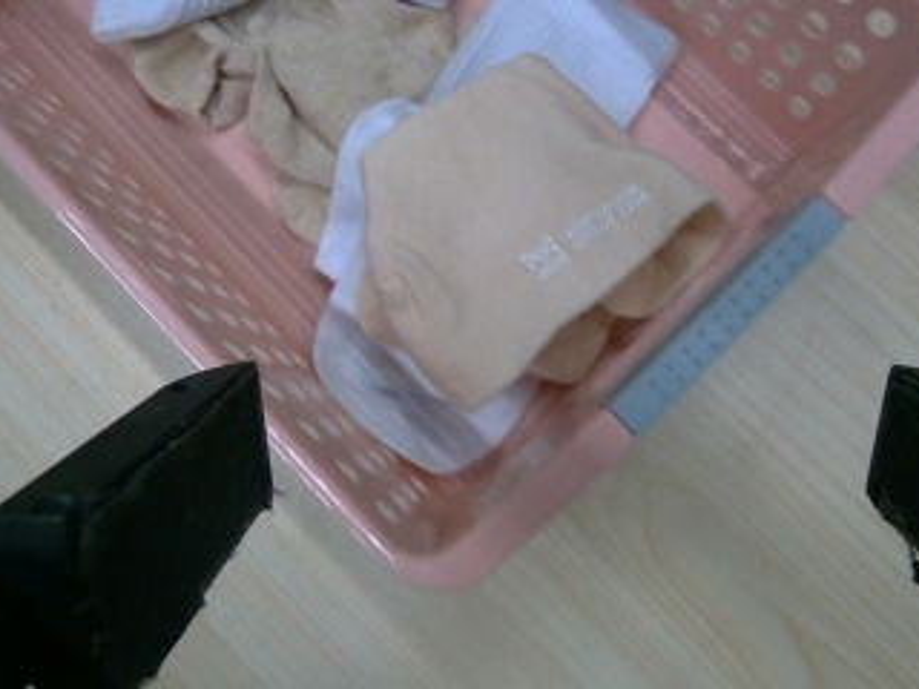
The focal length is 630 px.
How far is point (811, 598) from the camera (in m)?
0.229
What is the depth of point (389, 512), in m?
0.164
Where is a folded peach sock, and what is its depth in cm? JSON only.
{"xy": [509, 259], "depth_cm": 19.9}
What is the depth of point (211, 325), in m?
0.169
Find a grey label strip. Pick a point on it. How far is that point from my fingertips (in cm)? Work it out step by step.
Where the fingertips would meet: at (562, 380), depth ≈ 11.2 cm
Grey label strip: at (722, 337), depth ≈ 15.7 cm
Ahead = object depth - fingertip depth = 15.7 - 11.2 = 4.5 cm
Right of the fingertips ≈ 4.4 cm
Down from the fingertips ≈ -0.8 cm
Distance = sqrt(ahead^2 + right^2 + down^2) = sqrt(4.5^2 + 4.4^2 + (-0.8)^2) = 6.3 cm
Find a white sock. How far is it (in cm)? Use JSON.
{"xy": [380, 388], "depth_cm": 22.4}
